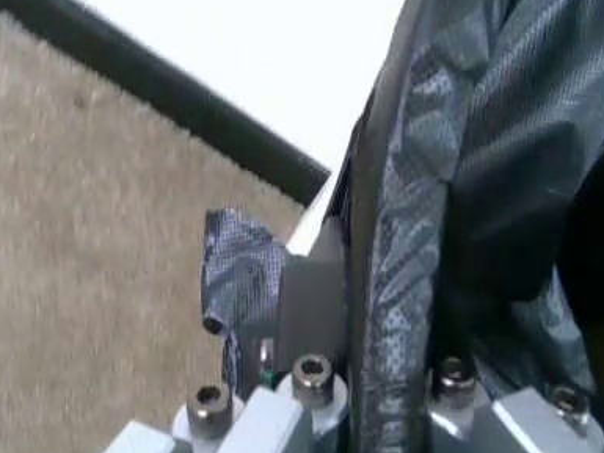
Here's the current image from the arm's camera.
### Has the spot at (278, 72) got more than 1000 mm of space between it and the camera?
a: Yes
b: No
b

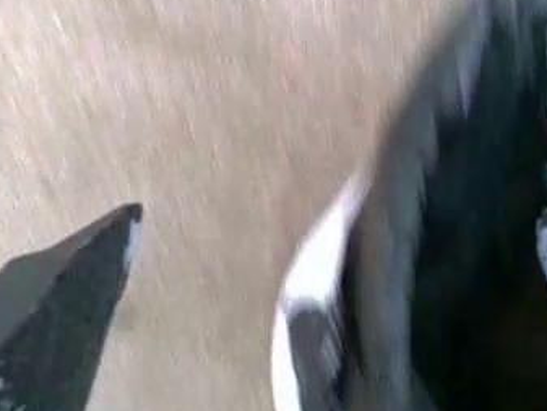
### Has the spot at (13, 199) got more than 100 mm of space between it and the camera?
a: No
b: Yes
b

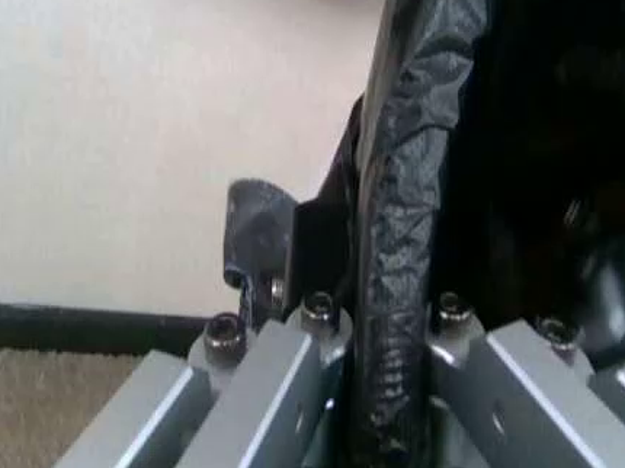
### Has the spot at (108, 178) got more than 800 mm of space between it and the camera?
a: Yes
b: No
b

